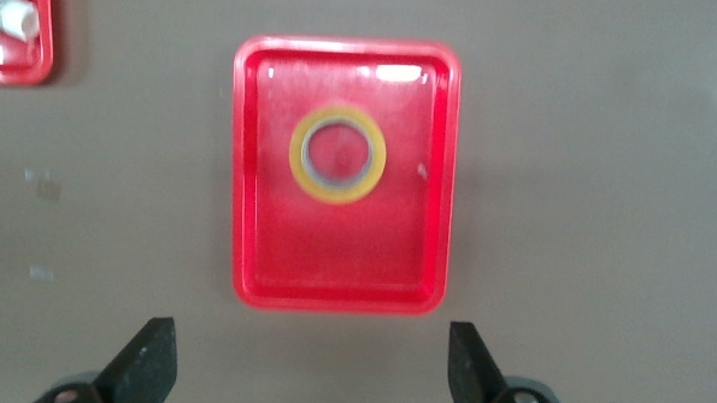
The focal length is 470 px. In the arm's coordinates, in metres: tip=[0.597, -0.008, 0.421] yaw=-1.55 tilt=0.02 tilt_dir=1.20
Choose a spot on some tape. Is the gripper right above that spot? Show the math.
Tape: pixel (336, 154)
Going straight down, the gripper lands at: (342, 173)
Gap right in the image ≈ -0.006 m
Gap up in the image ≈ 0.024 m
Image right, in the arm's axes = (cos(yaw), sin(yaw)) = (cos(-1.55), sin(-1.55)) = (0.021, -1.000)
Image up, in the arm's axes = (-sin(yaw), cos(yaw)) = (1.000, 0.021)
Move = gap right × image right + gap up × image up = -0.006 × (0.021, -1.000) + 0.024 × (1.000, 0.021) = (0.024, 0.007) m
Target = tip + move = (0.597, -0.008) + (0.024, 0.007) = (0.621, -0.001) m
Distance to move = √(0.024² + 0.007²) = 0.025 m
Lined up (within 0.02 m)? 0.025 ≥ 0.02, so no
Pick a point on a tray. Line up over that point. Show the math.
Tray: pixel (345, 262)
Going straight down, the gripper lands at: (342, 173)
Gap right in the image ≈ 0.003 m
Gap up in the image ≈ -0.117 m
Image right, in the arm's axes = (cos(yaw), sin(yaw)) = (cos(-1.55), sin(-1.55)) = (0.021, -1.000)
Image up, in the arm's axes = (-sin(yaw), cos(yaw)) = (1.000, 0.021)
Move = gap right × image right + gap up × image up = 0.003 × (0.021, -1.000) + (-0.117) × (1.000, 0.021) = (-0.117, -0.005) m
Target = tip + move = (0.597, -0.008) + (-0.117, -0.005) = (0.480, -0.013) m
Distance to move = √((-0.117)² + (-0.005)²) = 0.117 m
Lined up before moving (within 0.02 m)? 0.117 ≥ 0.02, so no
